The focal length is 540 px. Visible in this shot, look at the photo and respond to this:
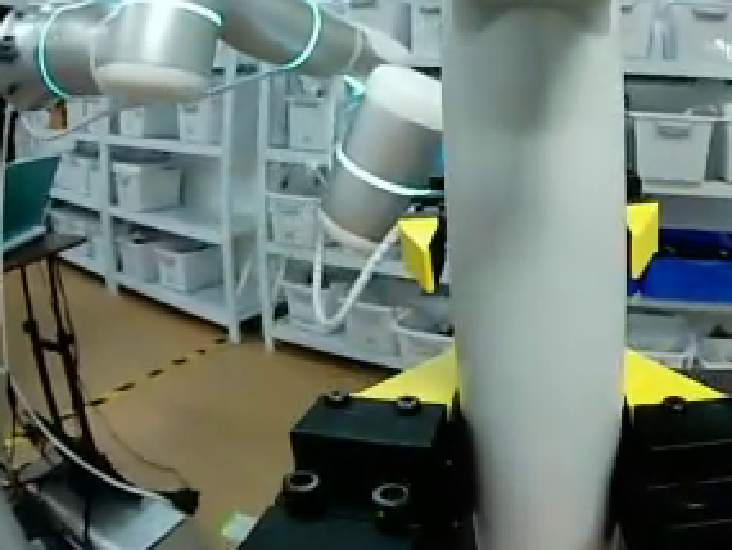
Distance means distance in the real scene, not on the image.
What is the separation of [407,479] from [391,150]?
16.35 inches

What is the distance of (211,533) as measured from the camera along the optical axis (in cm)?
144.0

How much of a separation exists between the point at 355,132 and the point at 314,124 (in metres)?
1.923

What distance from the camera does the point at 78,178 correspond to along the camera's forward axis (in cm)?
346.5

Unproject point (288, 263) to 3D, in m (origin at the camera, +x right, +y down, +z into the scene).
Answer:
(-0.405, -0.049, 2.834)

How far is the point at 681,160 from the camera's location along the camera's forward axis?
152.1 cm

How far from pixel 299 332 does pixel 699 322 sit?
182.9 cm

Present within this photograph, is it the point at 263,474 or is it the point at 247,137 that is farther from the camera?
the point at 247,137

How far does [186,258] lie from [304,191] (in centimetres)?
79.1

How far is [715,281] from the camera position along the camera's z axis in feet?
5.089

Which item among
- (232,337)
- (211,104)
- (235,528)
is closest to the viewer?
(235,528)

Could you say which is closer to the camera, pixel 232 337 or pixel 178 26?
pixel 178 26

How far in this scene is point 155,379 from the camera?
2.314 metres

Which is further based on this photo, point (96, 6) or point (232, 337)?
point (232, 337)

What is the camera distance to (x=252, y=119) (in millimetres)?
2779

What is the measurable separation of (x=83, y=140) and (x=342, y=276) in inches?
86.34

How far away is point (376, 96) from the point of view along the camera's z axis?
1.521 feet

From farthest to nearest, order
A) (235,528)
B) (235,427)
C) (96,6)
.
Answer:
(235,427)
(235,528)
(96,6)

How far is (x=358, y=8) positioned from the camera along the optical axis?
2.050 m

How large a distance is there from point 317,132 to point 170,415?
135.1cm

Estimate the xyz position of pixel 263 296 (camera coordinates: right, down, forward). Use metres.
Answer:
(-0.508, 0.120, 2.643)

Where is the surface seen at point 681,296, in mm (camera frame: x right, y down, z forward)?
(1055, 112, 1628)

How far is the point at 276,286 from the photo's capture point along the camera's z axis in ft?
8.995
